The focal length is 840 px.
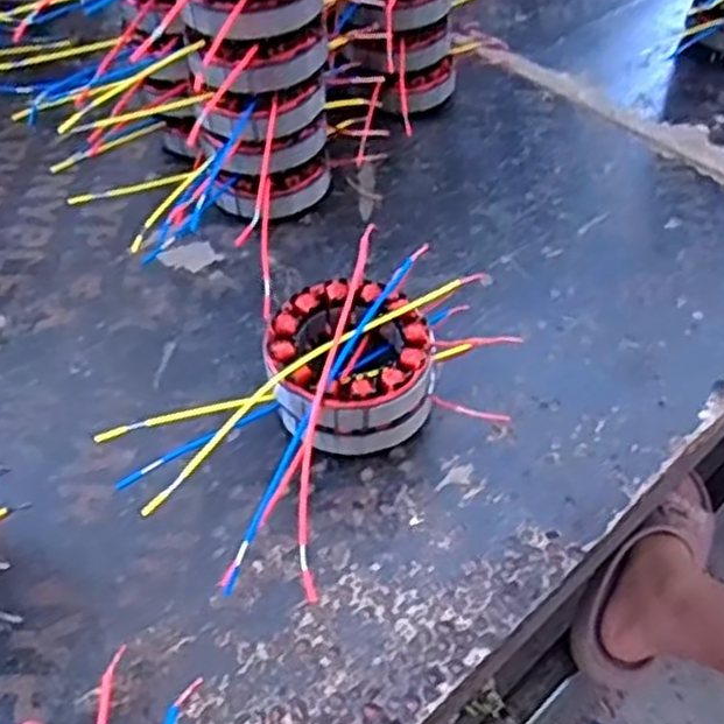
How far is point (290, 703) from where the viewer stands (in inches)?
14.54

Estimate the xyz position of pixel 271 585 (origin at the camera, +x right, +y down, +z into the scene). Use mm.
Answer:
(-44, 110, 409)

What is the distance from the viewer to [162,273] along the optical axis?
1.861 feet

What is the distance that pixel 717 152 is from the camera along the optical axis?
64.0cm

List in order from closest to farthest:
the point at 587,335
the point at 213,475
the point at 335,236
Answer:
the point at 213,475
the point at 587,335
the point at 335,236

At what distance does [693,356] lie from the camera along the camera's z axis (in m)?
0.505

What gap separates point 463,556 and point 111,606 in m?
0.173

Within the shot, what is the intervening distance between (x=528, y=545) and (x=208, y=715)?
174 mm

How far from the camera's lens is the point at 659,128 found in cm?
66.6

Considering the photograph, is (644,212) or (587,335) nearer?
(587,335)

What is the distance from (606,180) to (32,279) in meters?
0.409

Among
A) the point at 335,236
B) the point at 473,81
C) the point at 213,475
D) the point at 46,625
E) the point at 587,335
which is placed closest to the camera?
the point at 46,625

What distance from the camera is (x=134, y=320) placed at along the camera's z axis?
1.772ft

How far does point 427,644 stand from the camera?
387mm

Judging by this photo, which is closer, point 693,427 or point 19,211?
point 693,427

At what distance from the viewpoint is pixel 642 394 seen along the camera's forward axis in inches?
19.13

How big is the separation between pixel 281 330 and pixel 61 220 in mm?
252

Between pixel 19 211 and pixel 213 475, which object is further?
pixel 19 211

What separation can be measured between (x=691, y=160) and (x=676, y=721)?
598mm

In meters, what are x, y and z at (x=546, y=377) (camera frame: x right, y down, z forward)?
(0.109, 0.009, 0.500)

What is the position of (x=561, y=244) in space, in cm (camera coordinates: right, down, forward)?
(13.7, -8.1, 58.3)

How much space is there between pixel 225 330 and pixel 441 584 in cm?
21.9

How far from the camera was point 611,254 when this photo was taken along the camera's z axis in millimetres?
575
